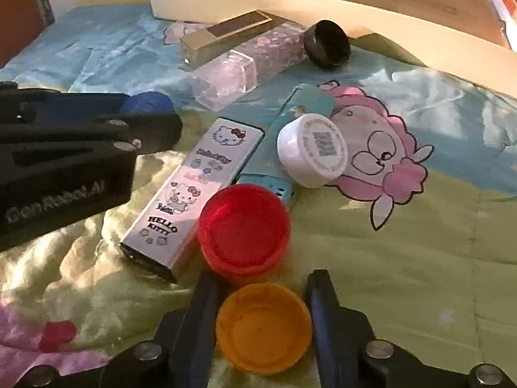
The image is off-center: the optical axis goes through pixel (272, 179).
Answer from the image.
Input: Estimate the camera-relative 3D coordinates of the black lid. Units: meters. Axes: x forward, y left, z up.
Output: (0.202, -0.036, 0.085)
